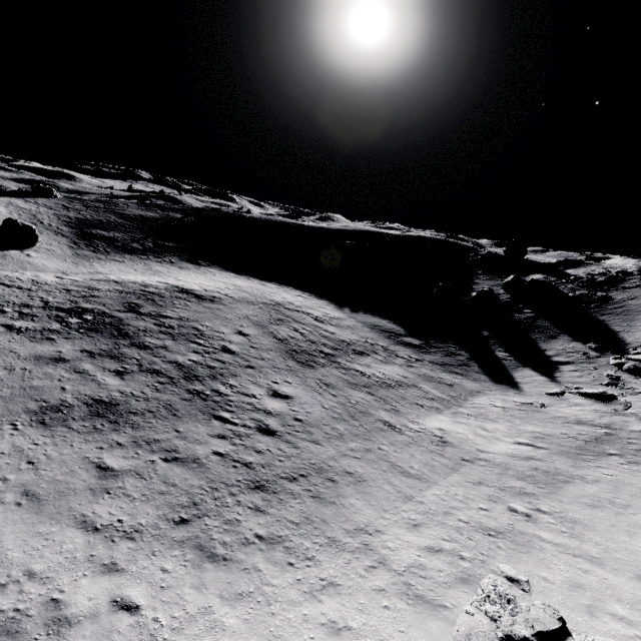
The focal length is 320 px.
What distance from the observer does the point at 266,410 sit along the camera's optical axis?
54.0 ft

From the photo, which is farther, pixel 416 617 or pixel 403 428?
pixel 403 428

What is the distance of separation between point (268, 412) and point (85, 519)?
818 cm

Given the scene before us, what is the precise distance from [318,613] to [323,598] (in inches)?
15.8

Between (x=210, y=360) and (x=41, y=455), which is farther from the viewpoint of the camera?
(x=210, y=360)

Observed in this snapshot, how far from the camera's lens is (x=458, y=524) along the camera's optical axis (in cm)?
1139

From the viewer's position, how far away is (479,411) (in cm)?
2038

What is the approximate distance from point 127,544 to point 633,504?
693 inches

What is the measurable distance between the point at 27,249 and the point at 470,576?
4511 centimetres

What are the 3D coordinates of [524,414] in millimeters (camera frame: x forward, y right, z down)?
(19719, 12540, 5762)

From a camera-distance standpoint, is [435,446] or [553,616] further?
[435,446]

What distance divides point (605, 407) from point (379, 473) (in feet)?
50.7

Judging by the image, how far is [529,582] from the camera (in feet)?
30.5

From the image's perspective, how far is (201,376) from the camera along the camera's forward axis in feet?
59.4

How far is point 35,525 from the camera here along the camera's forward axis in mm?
9023

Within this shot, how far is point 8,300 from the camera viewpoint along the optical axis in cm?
2202

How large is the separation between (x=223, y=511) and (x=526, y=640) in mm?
8690

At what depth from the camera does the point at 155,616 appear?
24.6 feet

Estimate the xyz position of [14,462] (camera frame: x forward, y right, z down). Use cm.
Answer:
(1080, -1032, 478)

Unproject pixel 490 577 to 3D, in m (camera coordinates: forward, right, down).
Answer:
(9.30, 4.93, 7.46)

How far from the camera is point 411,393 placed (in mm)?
21281

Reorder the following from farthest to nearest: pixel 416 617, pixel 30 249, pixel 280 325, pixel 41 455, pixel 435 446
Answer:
pixel 30 249 > pixel 280 325 > pixel 435 446 > pixel 41 455 > pixel 416 617

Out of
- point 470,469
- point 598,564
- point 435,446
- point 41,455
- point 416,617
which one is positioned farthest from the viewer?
point 435,446
